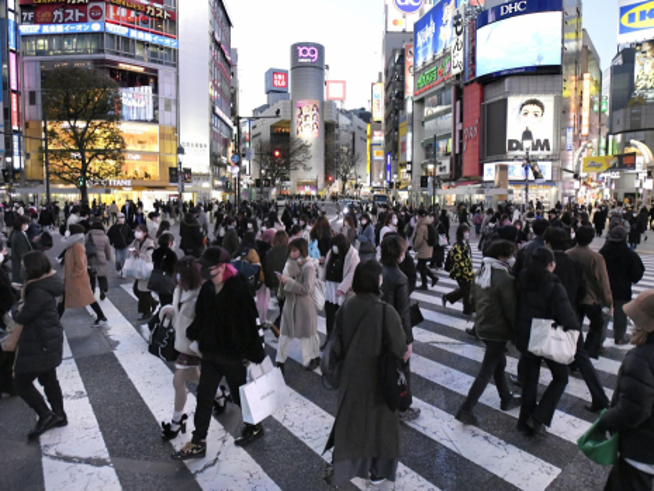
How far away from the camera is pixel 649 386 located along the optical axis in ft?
8.86

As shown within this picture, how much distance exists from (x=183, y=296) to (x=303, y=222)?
8.30 m

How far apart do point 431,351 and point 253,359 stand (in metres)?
3.86

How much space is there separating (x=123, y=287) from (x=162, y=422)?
8378 millimetres

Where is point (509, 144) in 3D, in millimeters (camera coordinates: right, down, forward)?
(19117, -10579, 54668)

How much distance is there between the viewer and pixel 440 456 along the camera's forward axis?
437 centimetres

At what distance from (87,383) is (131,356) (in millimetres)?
1015

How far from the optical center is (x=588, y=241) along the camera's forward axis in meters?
6.05

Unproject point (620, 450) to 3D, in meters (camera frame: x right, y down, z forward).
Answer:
(1.64, 1.14, 2.90)

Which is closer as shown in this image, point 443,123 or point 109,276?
point 109,276

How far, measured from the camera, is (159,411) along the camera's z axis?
210 inches

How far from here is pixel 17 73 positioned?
56.9 m

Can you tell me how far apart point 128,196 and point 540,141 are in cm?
4349

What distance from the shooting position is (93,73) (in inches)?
1705

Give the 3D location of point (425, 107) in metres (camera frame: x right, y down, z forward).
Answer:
(14.37, -20.08, 76.44)

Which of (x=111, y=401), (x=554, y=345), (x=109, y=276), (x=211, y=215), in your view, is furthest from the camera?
(x=211, y=215)

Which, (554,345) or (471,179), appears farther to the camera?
(471,179)

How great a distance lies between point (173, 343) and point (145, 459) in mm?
950

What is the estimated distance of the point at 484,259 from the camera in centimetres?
499

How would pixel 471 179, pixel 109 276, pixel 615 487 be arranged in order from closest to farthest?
pixel 615 487 → pixel 109 276 → pixel 471 179

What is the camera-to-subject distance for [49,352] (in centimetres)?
453

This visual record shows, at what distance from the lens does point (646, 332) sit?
2864 mm

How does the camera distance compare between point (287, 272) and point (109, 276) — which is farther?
point (109, 276)
